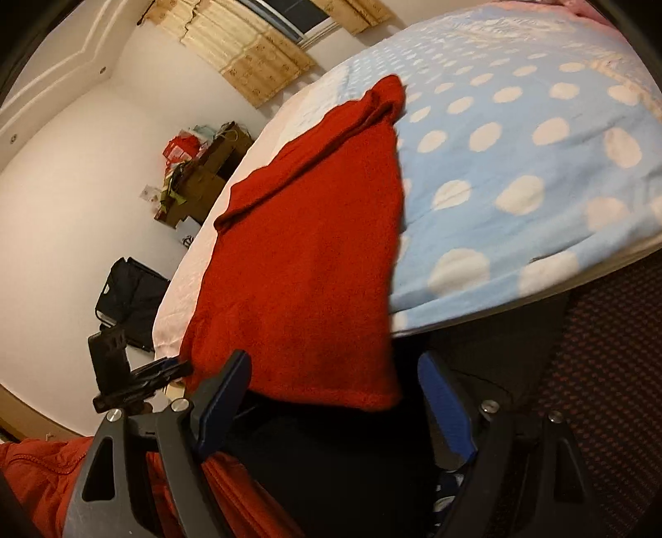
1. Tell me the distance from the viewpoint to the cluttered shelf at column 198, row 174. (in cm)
The camera is 171.9 centimetres from the cluttered shelf at column 198, row 174.
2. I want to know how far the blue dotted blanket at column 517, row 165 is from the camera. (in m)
Roughly 0.103 metres.
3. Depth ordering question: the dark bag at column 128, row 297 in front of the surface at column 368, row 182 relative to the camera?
No.
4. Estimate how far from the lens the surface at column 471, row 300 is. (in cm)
It's 10.1 centimetres away.
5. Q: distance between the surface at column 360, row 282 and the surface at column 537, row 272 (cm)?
I'd say 10.2 centimetres.
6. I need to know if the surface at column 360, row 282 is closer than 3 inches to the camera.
No.
